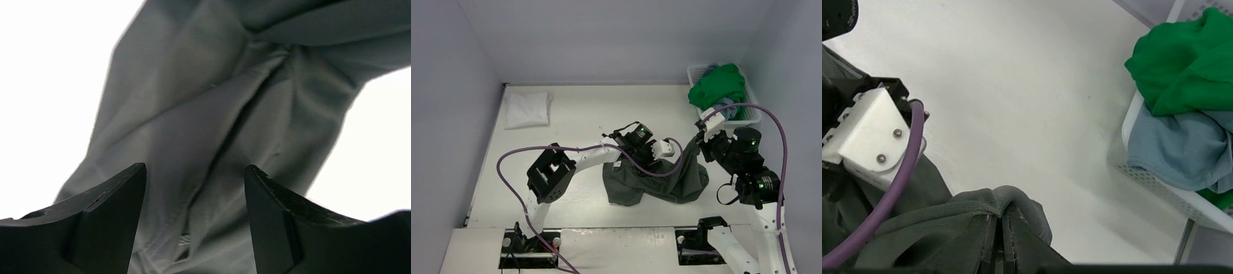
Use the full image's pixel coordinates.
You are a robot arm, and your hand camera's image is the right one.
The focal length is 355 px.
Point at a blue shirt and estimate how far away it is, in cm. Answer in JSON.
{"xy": [1191, 149], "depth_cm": 37.4}
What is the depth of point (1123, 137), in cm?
40.7
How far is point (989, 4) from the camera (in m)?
0.532
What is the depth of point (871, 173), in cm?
22.0
